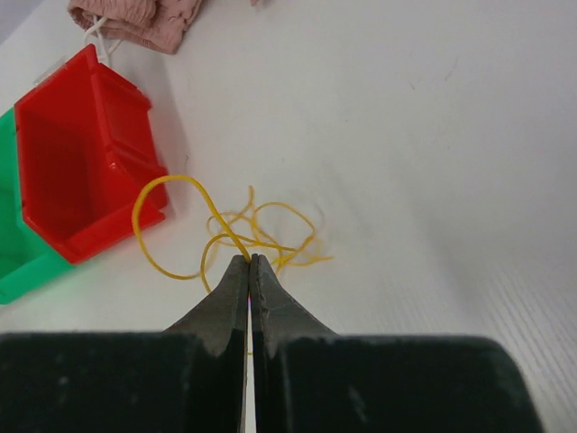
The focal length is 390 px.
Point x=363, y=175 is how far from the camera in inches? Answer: Depth: 12.0 inches.
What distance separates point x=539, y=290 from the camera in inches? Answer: Its depth is about 9.8 inches.
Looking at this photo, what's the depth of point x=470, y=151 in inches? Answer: Roughly 11.0 inches from the viewpoint.
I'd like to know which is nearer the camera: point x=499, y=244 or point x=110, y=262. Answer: Point x=499, y=244, by the look of it.
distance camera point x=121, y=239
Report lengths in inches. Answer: It's 14.3 inches away.
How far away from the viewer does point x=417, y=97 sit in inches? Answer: Around 11.9 inches.
